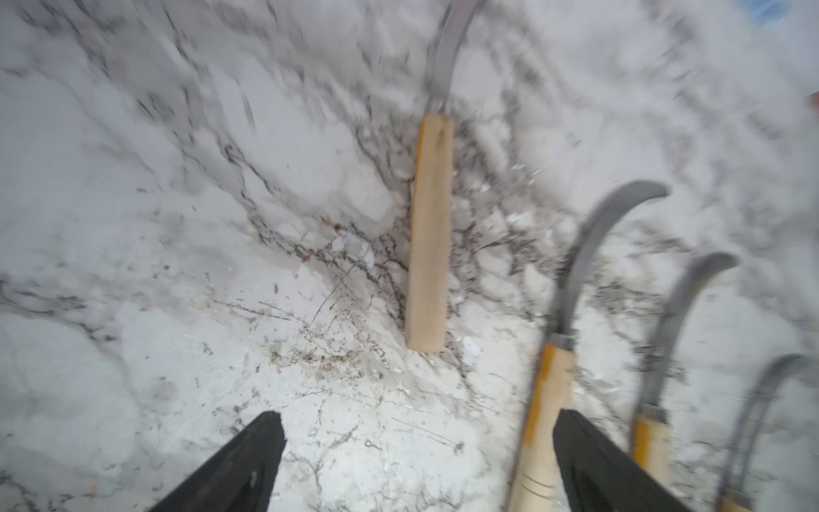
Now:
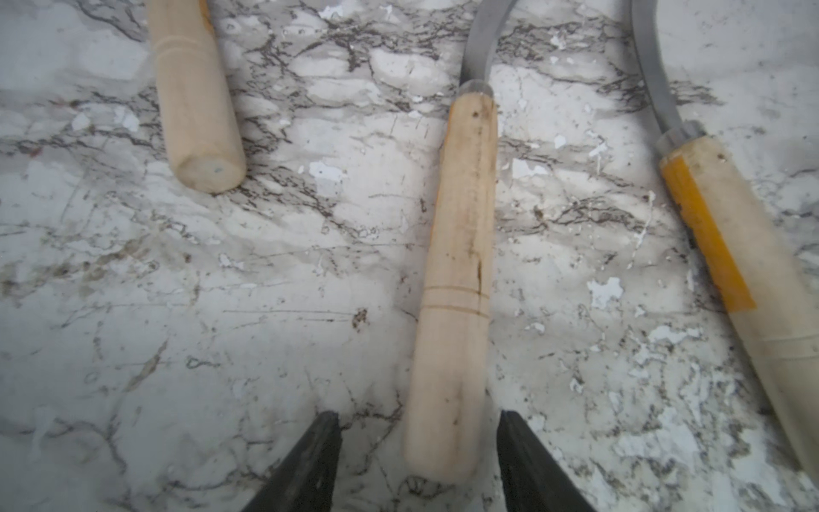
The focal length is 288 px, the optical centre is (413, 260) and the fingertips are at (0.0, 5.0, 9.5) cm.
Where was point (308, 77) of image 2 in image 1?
[483, 269]
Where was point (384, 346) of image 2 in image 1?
[465, 468]
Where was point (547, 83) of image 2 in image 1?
[609, 332]
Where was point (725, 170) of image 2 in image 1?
[663, 449]
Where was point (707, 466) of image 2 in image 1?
out of view
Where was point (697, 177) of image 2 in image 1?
[649, 443]
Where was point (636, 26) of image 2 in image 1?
[676, 312]
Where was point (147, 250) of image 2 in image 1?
[359, 361]
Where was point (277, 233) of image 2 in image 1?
[433, 378]
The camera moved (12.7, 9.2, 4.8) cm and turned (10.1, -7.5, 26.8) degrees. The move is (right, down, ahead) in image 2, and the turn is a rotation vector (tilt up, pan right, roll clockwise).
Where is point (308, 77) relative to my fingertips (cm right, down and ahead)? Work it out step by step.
Same point in image 1: (483, 269)
Lens distortion: small
With the camera's turn undone = (483, 269) rotated by (-10.1, 7.5, -26.8) degrees = (533, 277)
Shift in x = 533 − 308 = 225 px
Pixels from centre = 533 − 413 = 120 px
Depth = (focal length × move right − pixels from centre × move ahead) / shift = (288 × 12.7 − 120 × 4.8) / 225 = (3657.6 − 576) / 225 = 3081.6 / 225 = 13.7 cm
Right of the camera ≈ -5.0 cm
Down from the camera ≈ -8.2 cm
Offset = (right, down, depth) − fingertips = (-5.0, -8.2, 13.7) − (0.0, 5.0, 9.5) = (-5.0, -13.2, 4.2) cm
If I closed now, would that point be between the fingertips? no
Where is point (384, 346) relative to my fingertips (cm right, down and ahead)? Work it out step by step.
Same point in image 1: (465, 468)
Lens distortion: small
With the camera's turn undone = (465, 468) rotated by (-10.1, 7.5, -26.8) degrees = (638, 503)
Shift in x = 638 − 384 = 254 px
Pixels from centre = 638 − 413 = 225 px
Depth = (focal length × move right − pixels from centre × move ahead) / shift = (288 × 12.7 − 225 × 4.8) / 254 = (3657.6 − 1080) / 254 = 2577.6 / 254 = 10.1 cm
Right of the camera ≈ -1.0 cm
Down from the camera ≈ 2.8 cm
Offset = (right, down, depth) − fingertips = (-1.0, 2.8, 10.1) − (0.0, 5.0, 9.5) = (-1.0, -2.2, 0.6) cm
If I closed now, would that point be between the fingertips? no
